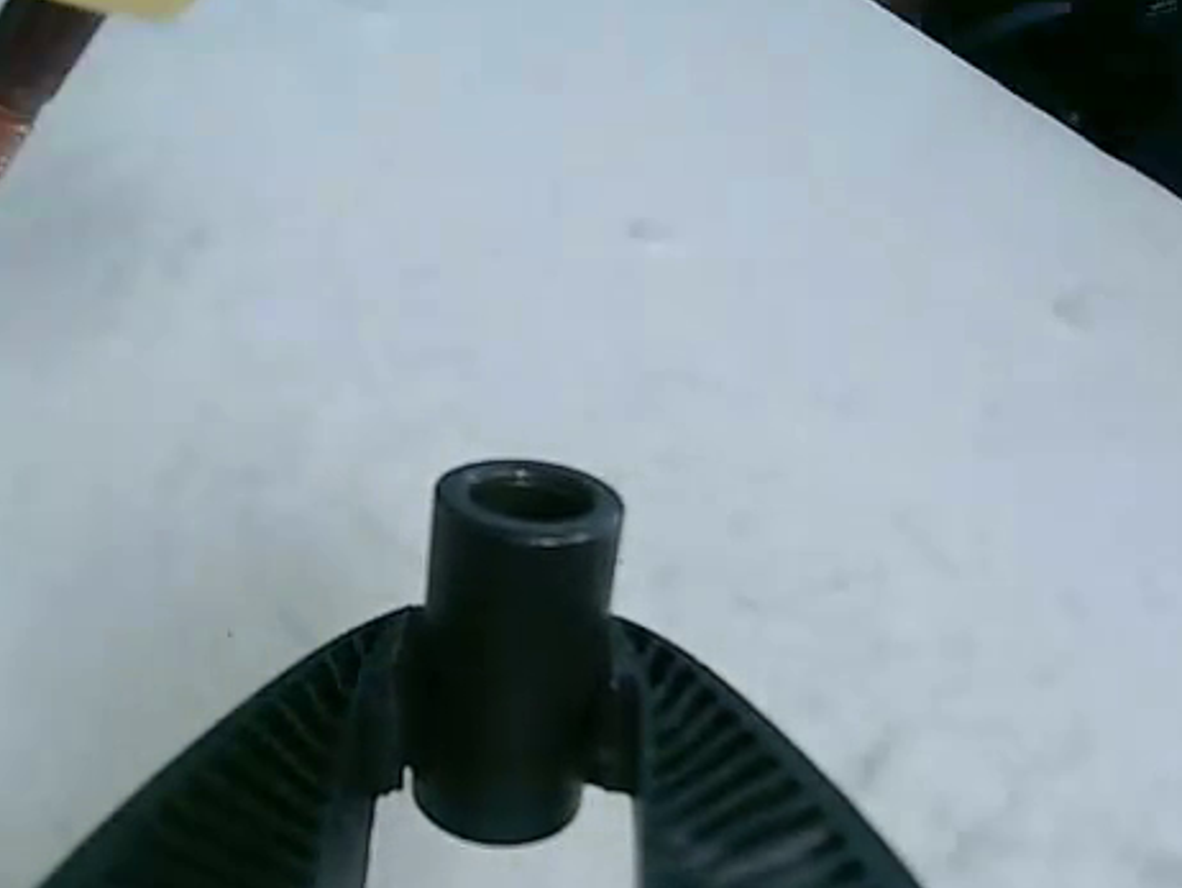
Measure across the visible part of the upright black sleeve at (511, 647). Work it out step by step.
True size ≈ 4.1 cm
Edges: (487, 843), (535, 463)
Size in pixels = √((535 − 487)² + (843 − 463)²) = 383 px
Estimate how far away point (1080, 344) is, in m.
0.370
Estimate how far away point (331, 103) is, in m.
0.369
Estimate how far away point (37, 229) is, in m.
0.303
